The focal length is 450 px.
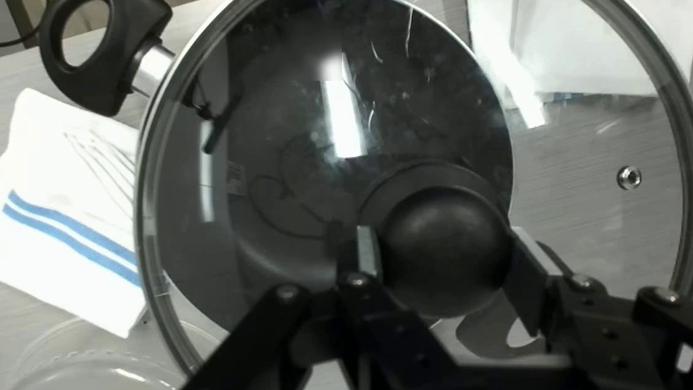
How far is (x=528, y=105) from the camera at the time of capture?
0.376 meters

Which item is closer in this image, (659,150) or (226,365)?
(226,365)

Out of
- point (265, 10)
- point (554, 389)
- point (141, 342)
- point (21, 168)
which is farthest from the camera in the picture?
point (141, 342)

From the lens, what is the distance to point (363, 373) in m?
0.103

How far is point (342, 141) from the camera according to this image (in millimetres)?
189

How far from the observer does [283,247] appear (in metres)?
0.193

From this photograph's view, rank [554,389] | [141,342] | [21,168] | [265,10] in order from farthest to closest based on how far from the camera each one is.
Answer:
1. [141,342]
2. [21,168]
3. [265,10]
4. [554,389]

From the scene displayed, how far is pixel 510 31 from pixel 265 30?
24.6 centimetres

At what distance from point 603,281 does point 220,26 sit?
399mm

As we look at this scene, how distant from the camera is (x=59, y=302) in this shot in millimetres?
391

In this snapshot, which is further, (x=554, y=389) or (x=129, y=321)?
(x=129, y=321)

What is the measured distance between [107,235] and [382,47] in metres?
0.305

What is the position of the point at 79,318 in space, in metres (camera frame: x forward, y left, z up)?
(0.410, 0.240, -0.111)

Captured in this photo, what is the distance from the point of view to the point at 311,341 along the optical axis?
0.374ft

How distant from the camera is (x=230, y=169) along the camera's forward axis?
0.630 ft

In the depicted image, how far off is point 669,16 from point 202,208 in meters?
0.384

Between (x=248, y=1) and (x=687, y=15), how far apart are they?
359mm

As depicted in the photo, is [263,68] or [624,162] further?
[624,162]

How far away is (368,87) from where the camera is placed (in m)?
0.187

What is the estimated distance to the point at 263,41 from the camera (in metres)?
0.187

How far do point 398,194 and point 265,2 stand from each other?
0.097 meters

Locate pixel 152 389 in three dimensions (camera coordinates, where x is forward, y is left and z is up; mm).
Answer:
(372, 159, -160)

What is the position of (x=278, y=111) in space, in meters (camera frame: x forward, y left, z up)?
(0.189, 0.028, 0.035)
